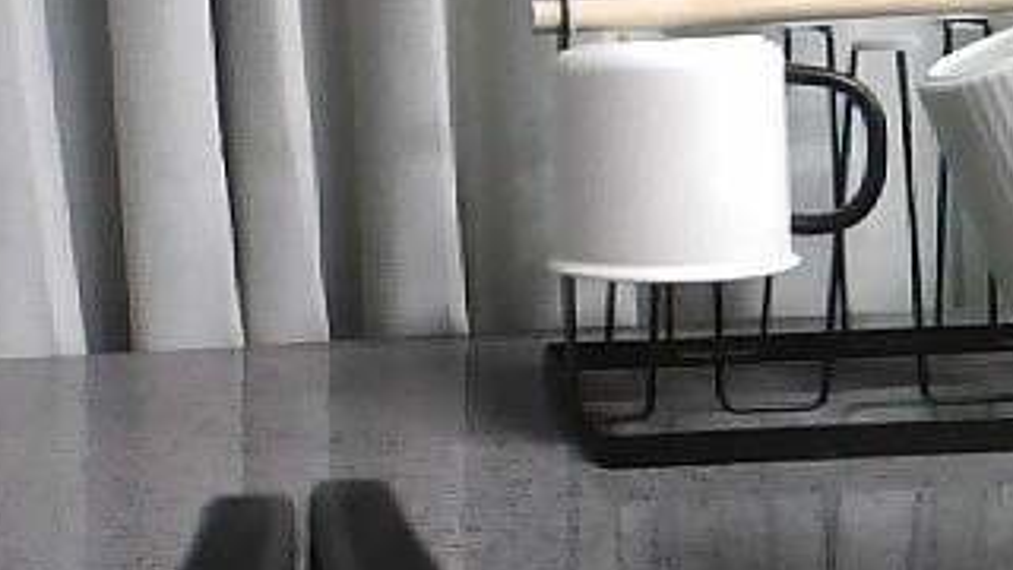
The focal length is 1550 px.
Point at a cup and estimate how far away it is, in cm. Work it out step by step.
Pixel: (669, 128)
Opposite edges: (717, 39), (717, 280)
Size in pixels = 280 - 39 = 241 px
True size ≈ 8.8 cm
Distance from the camera = focal length · true size / size in pixels = 1550 · 8.8 / 241 = 56.6 cm
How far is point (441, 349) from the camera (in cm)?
77.7
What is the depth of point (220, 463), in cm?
62.6
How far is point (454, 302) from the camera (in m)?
0.817
